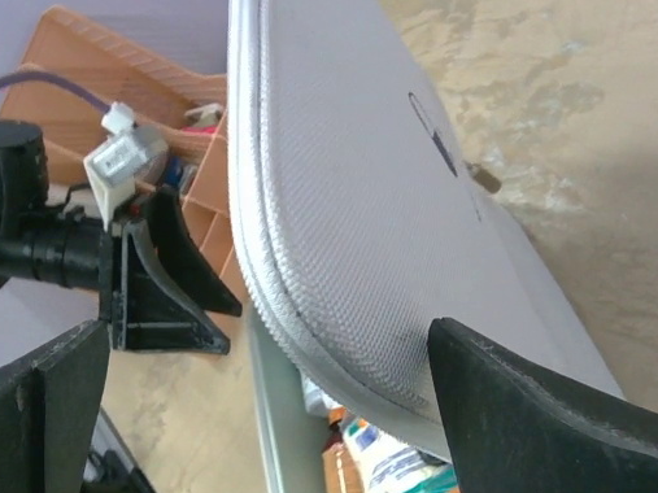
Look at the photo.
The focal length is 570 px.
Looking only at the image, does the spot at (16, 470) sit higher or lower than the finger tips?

lower

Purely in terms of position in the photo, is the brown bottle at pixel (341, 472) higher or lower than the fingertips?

lower

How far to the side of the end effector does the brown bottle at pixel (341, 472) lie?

right by 0.051 m

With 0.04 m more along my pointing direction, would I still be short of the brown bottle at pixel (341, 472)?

yes

